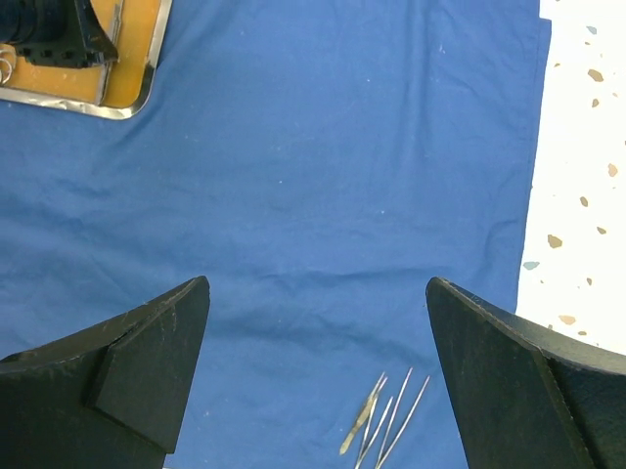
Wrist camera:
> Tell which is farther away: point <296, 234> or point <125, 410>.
Point <296, 234>.
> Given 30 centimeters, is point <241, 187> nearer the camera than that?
Nope.
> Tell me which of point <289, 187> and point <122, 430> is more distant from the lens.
Point <289, 187>.
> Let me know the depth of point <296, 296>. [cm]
Approximately 42.4 centimeters.
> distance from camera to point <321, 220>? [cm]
Approximately 43.2 centimeters.
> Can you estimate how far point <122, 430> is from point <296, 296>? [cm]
Approximately 34.0 centimeters.
